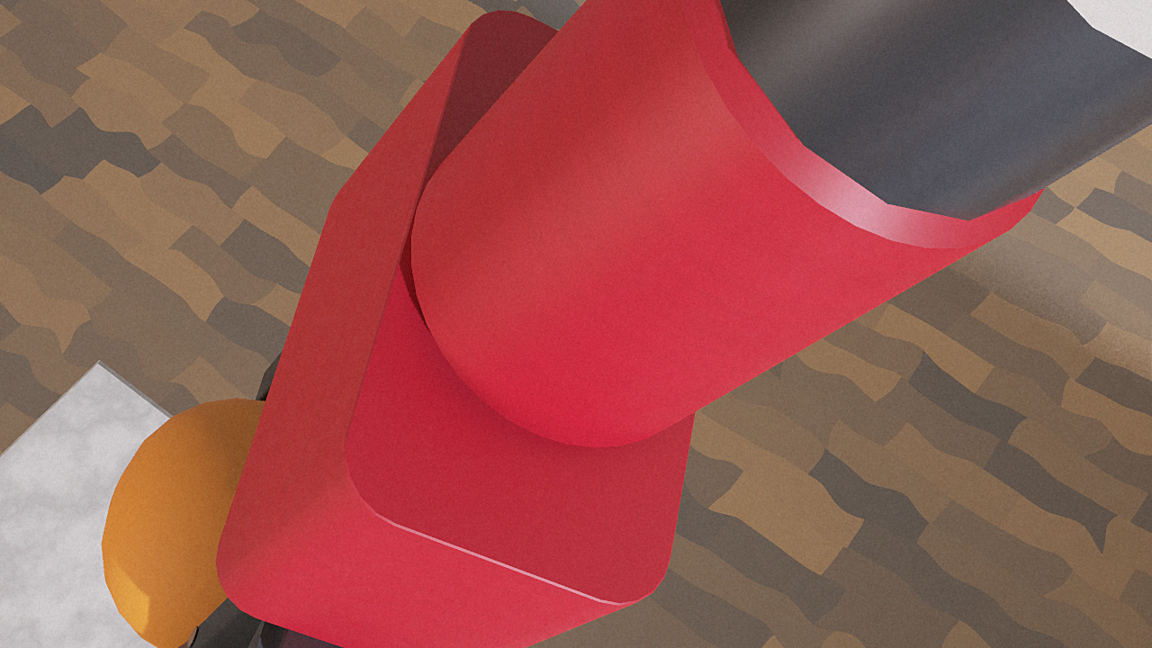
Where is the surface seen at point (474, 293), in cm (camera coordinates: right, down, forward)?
(-1.3, -0.4, 19.2)

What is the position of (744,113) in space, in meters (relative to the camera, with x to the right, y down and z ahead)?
(0.017, -0.021, 0.146)

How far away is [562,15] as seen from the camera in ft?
6.036

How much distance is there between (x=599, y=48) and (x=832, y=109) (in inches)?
1.30

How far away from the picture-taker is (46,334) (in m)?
1.614

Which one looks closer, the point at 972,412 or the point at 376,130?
the point at 972,412

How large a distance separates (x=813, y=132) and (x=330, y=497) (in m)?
0.090

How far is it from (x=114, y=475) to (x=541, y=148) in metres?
0.428

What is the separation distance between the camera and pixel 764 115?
145 mm

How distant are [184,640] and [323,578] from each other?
0.394 feet

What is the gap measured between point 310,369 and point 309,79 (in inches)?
63.25

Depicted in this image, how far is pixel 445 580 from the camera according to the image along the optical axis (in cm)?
20.9

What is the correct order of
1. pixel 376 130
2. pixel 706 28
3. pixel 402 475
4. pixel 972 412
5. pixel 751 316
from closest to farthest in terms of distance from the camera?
pixel 706 28, pixel 751 316, pixel 402 475, pixel 972 412, pixel 376 130

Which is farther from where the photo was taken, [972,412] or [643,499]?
[972,412]

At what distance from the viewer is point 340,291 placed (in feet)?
0.780

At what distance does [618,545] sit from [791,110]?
0.085 m

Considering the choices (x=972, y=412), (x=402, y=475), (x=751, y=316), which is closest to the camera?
(x=751, y=316)

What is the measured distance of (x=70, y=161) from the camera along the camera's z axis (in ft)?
5.663

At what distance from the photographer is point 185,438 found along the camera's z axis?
0.328 m

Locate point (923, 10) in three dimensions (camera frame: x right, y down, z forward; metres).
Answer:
(0.030, -0.027, 0.128)

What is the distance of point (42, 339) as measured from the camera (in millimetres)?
1611

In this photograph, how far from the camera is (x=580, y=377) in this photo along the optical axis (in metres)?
0.189
